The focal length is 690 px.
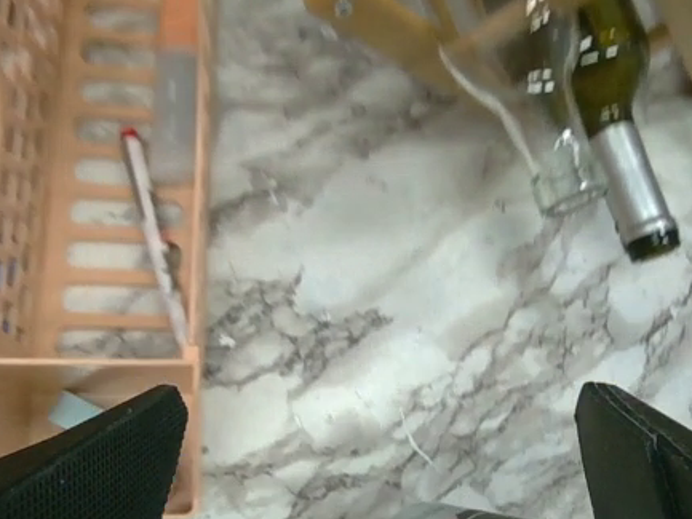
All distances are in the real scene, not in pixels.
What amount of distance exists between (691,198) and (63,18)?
403 mm

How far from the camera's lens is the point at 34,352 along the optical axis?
1.157 ft

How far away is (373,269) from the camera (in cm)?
40.2

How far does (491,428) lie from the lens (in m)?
0.384

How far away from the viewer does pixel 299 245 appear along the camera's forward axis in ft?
1.308

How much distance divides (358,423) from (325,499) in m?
0.043

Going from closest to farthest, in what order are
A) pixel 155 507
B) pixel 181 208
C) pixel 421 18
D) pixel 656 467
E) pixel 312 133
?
pixel 656 467 → pixel 155 507 → pixel 421 18 → pixel 181 208 → pixel 312 133

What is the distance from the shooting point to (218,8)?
437 millimetres

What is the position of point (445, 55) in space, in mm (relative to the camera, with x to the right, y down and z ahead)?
(42, -85, 295)

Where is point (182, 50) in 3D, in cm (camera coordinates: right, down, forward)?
(-9.0, -11.6, 40.6)

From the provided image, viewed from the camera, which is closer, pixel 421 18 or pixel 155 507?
pixel 155 507

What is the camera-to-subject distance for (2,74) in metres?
0.304

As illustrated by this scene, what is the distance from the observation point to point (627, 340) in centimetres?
41.6

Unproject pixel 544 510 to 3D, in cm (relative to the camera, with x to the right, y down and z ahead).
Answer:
(11.2, 14.2, 37.4)

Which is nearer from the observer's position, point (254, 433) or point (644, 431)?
point (644, 431)

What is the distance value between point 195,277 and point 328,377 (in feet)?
0.373

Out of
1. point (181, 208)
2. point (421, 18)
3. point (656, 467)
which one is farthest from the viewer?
point (181, 208)

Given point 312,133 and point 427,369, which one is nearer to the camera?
point 427,369

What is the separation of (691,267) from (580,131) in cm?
21.7

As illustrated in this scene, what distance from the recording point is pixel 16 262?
329 mm

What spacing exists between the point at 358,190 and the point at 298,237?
0.047 m

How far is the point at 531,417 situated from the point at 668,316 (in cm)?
11.9

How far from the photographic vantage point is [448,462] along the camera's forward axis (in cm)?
37.4
